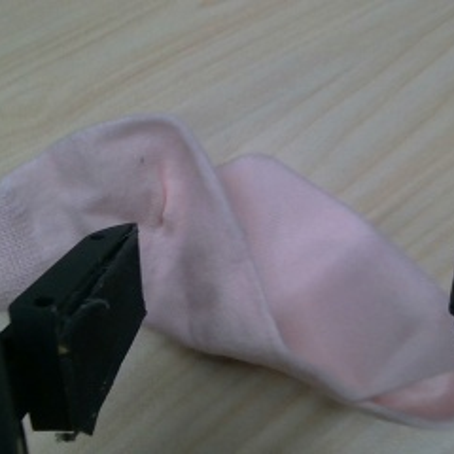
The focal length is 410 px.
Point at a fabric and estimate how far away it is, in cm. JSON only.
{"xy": [284, 290], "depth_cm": 10.8}
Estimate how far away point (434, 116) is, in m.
0.152
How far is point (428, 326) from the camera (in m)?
0.103
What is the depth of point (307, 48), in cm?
15.7
